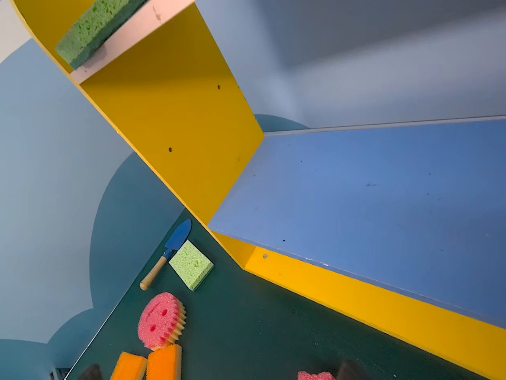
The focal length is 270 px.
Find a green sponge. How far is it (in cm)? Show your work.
Pixel: (192, 265)
Edges: (180, 276), (201, 253)
Size in the image = √((201 − 180)² + (276 − 253)²) = 31 px
Physical size ≈ 6.9 cm
Distance from the camera = focal length × physical size / size in the image = 270 × 6.9 / 31 = 60.1 cm
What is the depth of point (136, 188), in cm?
77.3
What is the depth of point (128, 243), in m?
0.786
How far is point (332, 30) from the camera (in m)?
0.403
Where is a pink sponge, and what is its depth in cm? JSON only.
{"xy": [162, 318], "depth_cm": 54.6}
